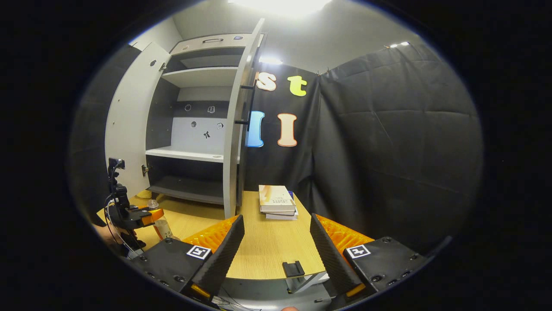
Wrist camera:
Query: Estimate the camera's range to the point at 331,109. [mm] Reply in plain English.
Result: Roughly 1079 mm from the viewpoint.
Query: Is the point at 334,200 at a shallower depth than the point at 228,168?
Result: No
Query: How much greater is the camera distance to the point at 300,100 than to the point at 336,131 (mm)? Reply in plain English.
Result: It's 200 mm deeper.
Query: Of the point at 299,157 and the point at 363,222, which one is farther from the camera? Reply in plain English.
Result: The point at 299,157 is further away.
